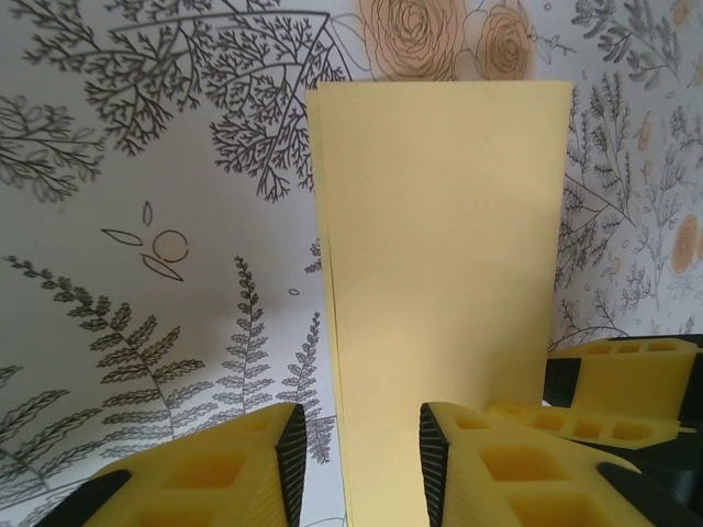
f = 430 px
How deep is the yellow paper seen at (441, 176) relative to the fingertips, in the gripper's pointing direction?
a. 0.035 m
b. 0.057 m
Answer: b
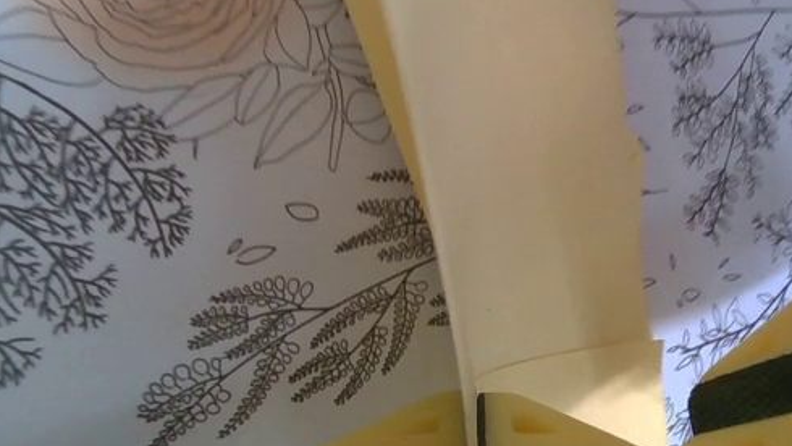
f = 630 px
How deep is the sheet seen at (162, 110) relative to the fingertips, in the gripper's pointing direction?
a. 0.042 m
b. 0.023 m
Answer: b
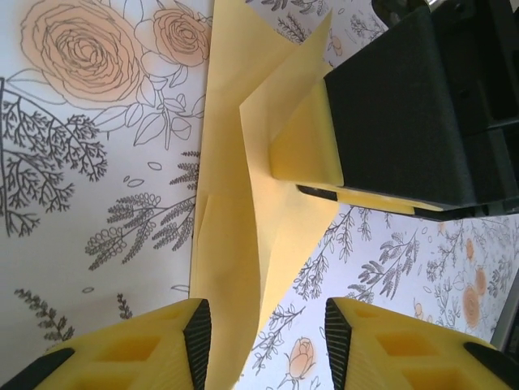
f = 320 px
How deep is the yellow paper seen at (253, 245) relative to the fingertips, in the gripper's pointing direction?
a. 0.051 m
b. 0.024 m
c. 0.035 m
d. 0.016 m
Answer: a
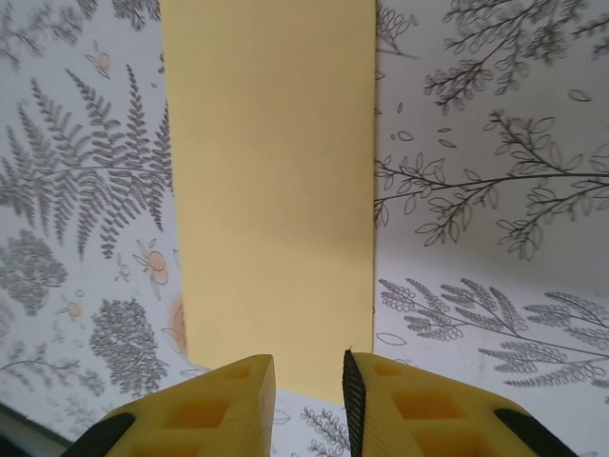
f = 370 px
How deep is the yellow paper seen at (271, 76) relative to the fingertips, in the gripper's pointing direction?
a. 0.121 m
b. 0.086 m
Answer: b
